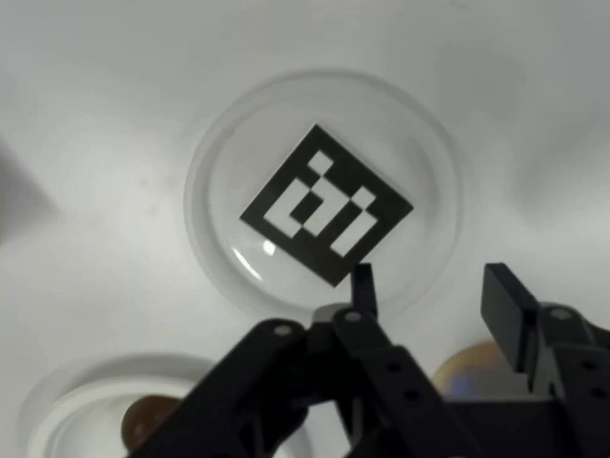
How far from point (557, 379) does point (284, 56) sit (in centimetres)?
14.9

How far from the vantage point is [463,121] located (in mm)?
188

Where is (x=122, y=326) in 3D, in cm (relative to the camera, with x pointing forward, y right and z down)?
(25.1, -9.4, 5.1)

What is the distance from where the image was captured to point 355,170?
0.202 metres

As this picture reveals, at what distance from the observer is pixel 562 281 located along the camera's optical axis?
213mm

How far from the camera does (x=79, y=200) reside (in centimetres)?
22.3

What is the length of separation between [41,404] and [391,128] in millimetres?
251

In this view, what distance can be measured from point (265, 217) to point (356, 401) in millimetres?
124

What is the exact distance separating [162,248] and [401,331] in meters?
0.124

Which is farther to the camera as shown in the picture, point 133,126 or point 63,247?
point 63,247

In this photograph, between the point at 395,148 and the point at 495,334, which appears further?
the point at 395,148

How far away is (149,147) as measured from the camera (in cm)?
20.8

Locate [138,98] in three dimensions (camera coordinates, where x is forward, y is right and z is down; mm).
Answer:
(200, -68, -54)

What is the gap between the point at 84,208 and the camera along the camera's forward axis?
224 millimetres

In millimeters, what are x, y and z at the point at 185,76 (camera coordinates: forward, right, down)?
(194, -48, -61)

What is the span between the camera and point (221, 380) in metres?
0.101

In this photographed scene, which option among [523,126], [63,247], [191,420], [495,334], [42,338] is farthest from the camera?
[42,338]

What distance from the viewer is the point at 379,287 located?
225 mm

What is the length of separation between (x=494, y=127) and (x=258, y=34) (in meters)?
0.102

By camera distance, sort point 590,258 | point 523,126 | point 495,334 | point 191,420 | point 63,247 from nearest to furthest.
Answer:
point 191,420 < point 495,334 < point 523,126 < point 590,258 < point 63,247

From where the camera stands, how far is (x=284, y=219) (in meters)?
0.216

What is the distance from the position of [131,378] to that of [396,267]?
0.485 ft

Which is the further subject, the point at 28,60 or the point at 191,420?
the point at 28,60
